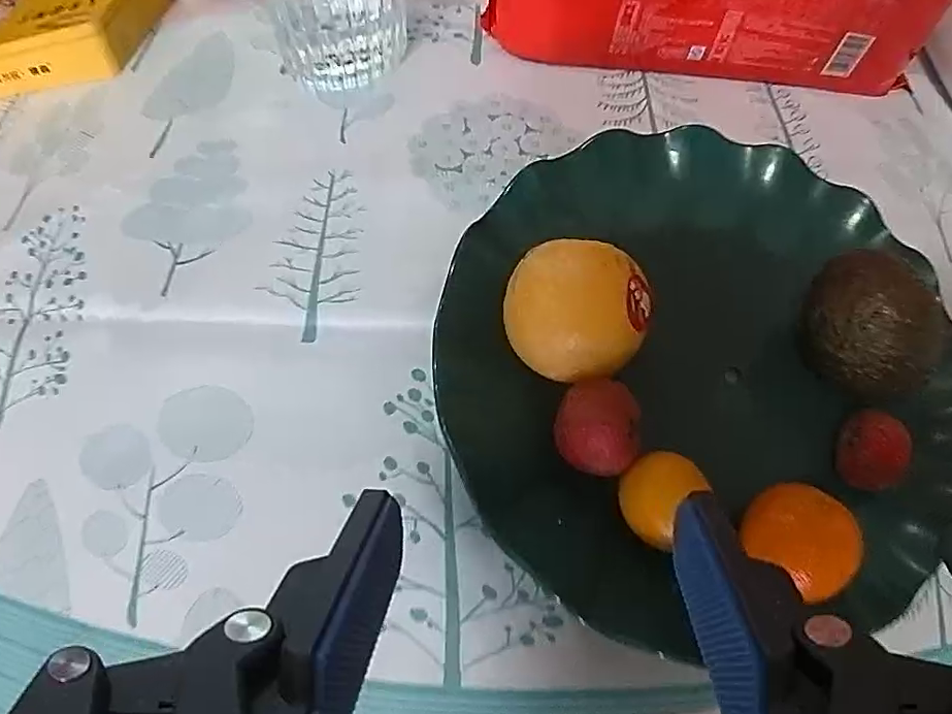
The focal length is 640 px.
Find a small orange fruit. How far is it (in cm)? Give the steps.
Position in the image: (651, 499)
Edges: (633, 531), (682, 456)
Size in the image = sqrt((682 - 633)**2 + (531 - 456)**2) = 90 px
Real size ~ 3.1 cm
Depth = focal length * real size / size in the image = 640 * 3.1 / 90 = 22.0 cm
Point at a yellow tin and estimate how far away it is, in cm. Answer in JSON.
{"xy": [54, 25], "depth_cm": 29.1}
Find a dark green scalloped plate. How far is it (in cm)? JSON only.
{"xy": [739, 185], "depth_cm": 29.2}
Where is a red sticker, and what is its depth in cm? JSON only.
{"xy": [638, 301], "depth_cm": 22.3}
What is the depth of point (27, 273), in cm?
26.0
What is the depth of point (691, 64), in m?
0.344
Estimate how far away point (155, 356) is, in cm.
24.6
